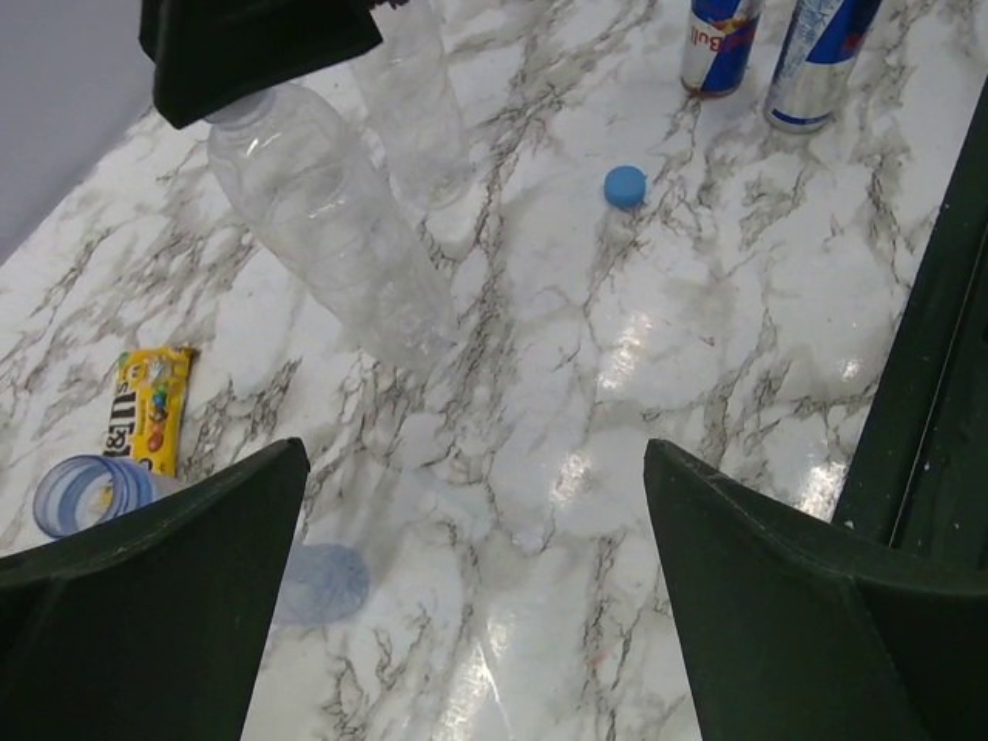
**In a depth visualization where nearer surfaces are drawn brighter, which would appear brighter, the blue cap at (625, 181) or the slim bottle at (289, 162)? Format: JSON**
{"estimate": "the slim bottle"}

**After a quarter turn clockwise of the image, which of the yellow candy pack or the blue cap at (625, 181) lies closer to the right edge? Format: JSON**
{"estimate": "the blue cap"}

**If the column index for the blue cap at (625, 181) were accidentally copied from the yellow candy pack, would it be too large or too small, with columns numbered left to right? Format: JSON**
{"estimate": "too small"}

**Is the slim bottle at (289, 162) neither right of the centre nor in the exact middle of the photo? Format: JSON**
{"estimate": "yes"}

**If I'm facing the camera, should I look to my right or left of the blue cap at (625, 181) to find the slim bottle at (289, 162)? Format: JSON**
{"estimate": "right"}

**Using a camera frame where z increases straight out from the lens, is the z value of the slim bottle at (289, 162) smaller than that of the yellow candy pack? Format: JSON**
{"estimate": "yes"}

